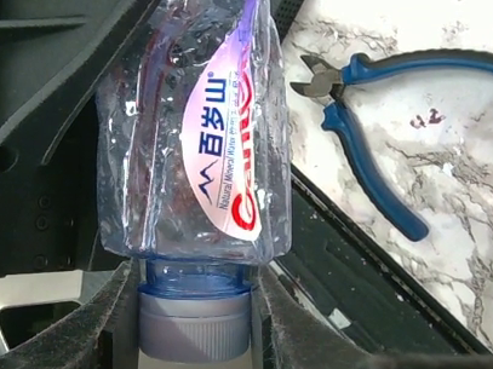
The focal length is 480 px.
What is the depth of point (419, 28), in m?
0.30
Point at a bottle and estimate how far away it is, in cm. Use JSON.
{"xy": [195, 169], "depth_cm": 12.6}
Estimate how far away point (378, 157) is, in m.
0.33
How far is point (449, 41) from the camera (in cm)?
28.9
